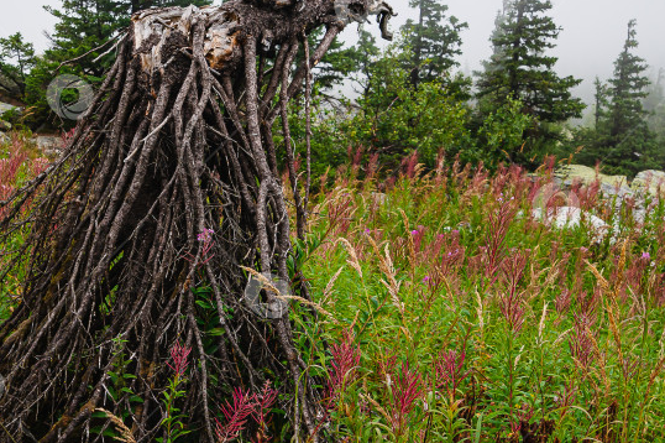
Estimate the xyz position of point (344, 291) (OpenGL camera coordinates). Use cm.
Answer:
(8, -45, -314)

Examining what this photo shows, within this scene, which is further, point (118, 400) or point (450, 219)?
point (450, 219)

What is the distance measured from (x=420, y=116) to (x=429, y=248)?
8.45 metres

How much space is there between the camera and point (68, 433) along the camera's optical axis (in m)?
1.70

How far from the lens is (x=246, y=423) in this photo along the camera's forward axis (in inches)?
76.3

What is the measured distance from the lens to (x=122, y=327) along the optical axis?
1.91m

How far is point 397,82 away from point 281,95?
397 inches

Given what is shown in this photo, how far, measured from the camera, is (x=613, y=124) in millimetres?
28084

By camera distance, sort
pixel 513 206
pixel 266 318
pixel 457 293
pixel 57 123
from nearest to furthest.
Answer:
pixel 266 318
pixel 457 293
pixel 513 206
pixel 57 123

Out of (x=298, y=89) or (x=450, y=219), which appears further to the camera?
(x=450, y=219)

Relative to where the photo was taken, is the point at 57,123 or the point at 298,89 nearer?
the point at 298,89

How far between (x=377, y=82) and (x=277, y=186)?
1044 cm

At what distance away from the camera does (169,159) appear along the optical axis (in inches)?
83.1

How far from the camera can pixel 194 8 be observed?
2.21 metres

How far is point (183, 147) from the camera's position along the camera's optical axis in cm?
194

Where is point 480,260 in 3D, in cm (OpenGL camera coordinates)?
(121, -32, -399)

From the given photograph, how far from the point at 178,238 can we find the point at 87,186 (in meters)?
0.56

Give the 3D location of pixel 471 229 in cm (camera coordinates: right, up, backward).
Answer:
(171, -10, -601)

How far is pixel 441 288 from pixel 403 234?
214 centimetres

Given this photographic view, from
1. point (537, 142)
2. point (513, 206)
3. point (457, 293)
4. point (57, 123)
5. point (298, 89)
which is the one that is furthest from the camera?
point (537, 142)

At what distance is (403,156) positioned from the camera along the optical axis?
11575 mm

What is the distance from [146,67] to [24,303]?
1133 millimetres

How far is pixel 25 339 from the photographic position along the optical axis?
2.04 meters
